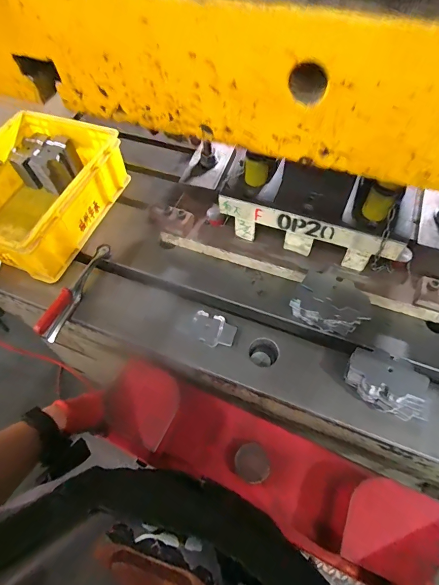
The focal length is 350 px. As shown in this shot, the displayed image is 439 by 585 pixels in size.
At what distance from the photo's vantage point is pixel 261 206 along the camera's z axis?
60.2cm

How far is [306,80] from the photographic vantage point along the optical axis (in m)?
0.204

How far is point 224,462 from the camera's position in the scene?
0.625 metres

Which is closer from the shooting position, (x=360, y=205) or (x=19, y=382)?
(x=360, y=205)

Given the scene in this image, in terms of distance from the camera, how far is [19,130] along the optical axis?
2.626 ft

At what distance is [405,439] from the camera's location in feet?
1.759

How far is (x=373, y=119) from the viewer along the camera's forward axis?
20.6cm

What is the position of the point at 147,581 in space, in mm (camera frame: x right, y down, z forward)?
(-45, 180, 217)

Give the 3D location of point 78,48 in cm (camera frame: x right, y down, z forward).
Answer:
(-10.0, -17.3, 24.6)

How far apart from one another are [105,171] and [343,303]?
556 millimetres

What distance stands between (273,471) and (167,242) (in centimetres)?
48.3

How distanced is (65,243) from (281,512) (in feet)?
2.073

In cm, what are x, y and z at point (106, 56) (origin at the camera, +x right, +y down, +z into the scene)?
(-7.8, -16.3, 23.9)

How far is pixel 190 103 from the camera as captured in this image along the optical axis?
0.245m

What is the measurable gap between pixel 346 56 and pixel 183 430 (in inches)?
23.76

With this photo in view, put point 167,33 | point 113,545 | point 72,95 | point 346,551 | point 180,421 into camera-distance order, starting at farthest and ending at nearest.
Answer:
point 180,421
point 346,551
point 72,95
point 113,545
point 167,33

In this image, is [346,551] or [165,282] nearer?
[346,551]

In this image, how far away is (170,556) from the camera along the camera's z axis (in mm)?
244

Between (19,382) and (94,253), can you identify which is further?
(19,382)

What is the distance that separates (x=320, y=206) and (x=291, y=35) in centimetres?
43.1

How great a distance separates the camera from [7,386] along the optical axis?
89.72 inches

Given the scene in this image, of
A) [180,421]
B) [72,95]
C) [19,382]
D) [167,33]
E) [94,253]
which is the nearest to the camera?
[167,33]

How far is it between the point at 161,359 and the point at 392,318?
42.2 cm
